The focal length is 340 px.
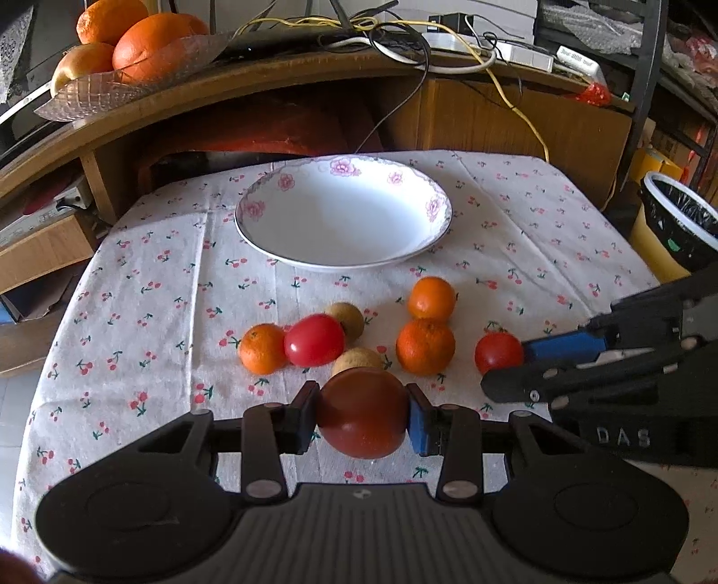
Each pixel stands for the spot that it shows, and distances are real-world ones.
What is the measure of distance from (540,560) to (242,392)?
7.10 inches

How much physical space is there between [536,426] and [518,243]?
24.8cm

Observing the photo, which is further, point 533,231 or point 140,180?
point 140,180

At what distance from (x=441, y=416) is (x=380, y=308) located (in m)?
0.136

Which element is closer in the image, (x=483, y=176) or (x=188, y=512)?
(x=188, y=512)

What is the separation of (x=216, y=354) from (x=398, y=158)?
0.303m

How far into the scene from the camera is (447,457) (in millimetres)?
73

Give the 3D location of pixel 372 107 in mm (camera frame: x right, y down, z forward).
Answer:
(22, -372, 528)

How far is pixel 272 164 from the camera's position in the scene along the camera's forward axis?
0.367 m

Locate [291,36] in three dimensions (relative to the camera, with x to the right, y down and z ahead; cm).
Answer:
(-9.1, -36.1, 32.2)

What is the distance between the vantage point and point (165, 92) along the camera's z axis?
0.223 m

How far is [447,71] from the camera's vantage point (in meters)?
0.291

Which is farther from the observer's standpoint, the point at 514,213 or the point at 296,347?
the point at 514,213

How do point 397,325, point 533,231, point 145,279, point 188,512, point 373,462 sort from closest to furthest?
1. point 188,512
2. point 373,462
3. point 397,325
4. point 145,279
5. point 533,231

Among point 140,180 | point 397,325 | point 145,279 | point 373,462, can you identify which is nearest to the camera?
point 373,462

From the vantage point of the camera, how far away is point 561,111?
373 mm

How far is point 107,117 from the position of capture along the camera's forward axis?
0.208 m

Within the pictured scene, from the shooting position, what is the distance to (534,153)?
1.363 feet

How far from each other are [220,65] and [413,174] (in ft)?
0.906

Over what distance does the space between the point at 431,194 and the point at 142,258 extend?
0.283m

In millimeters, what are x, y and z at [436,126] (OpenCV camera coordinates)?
(97, -234, 371)

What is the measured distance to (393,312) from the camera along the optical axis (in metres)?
0.234

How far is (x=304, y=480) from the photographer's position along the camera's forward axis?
0.155 metres
